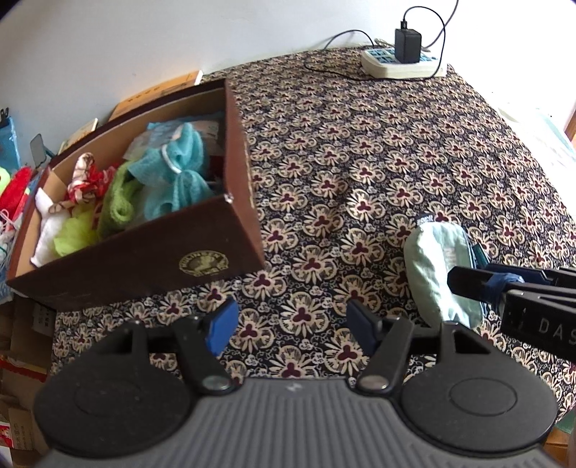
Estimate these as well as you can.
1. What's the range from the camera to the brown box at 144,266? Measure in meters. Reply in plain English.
Measured from the camera, the brown box at 144,266 is 0.204 meters away.
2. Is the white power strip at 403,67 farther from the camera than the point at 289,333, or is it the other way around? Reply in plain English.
In terms of distance to the camera, between the white power strip at 403,67 and the point at 289,333 the larger belongs to the white power strip at 403,67.
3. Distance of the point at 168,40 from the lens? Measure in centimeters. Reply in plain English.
The point at 168,40 lies at roughly 44.8 centimeters from the camera.
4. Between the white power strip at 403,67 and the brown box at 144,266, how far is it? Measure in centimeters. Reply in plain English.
The real-world distance between the brown box at 144,266 and the white power strip at 403,67 is approximately 51.0 centimeters.
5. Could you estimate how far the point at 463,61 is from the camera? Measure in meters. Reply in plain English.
The estimated depth of the point at 463,61 from the camera is 0.541 meters.
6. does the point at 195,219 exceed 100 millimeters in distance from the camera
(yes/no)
Yes.
